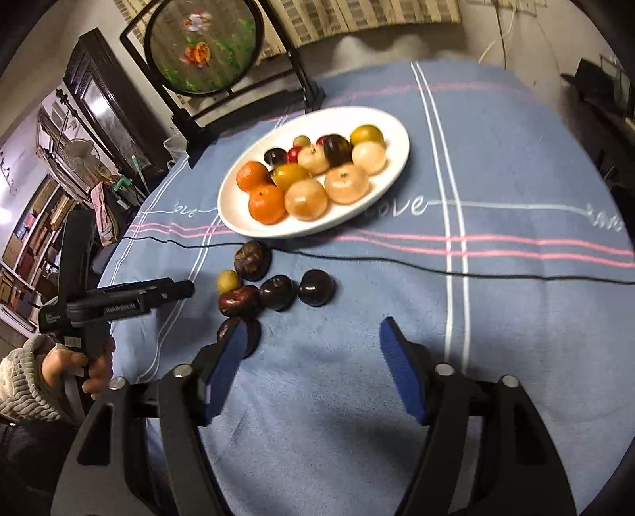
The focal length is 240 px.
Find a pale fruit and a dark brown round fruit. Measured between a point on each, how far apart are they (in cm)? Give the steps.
Pale fruit: at (305, 199), depth: about 23.7 cm
Dark brown round fruit: at (252, 260), depth: about 24.1 cm
Gap in the image plane: about 8.0 cm
Depth gap = 24.1 - 23.7 = 0.4 cm
Total distance = sqrt(gap in the image plane^2 + depth gap^2) = sqrt(8.0^2 + 0.4^2) = 8.0 cm
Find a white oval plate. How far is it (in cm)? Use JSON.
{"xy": [342, 120], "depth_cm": 32.7}
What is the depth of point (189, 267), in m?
0.314
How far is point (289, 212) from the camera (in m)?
0.251
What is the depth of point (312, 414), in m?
0.155
